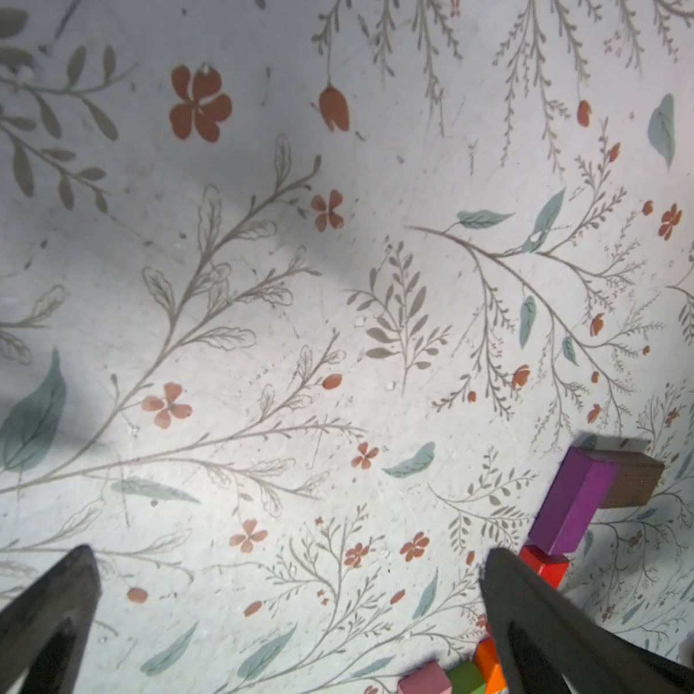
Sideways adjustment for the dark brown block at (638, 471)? My estimate is 0.210 m right.
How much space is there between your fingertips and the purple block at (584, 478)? I estimate 0.200 m.
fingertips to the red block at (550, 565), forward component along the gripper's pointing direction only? Something like 0.087 m.
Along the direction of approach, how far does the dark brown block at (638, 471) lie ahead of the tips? Still 0.116 m.
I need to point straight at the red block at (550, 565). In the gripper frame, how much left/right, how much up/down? To center the red block at (550, 565) on the tool axis, the gripper moves 0.150 m right and 0.121 m down.
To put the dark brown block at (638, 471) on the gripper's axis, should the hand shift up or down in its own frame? It's down in the gripper's frame.
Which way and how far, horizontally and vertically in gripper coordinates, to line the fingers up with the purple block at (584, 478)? Move the gripper 0.161 m right and 0.069 m down.
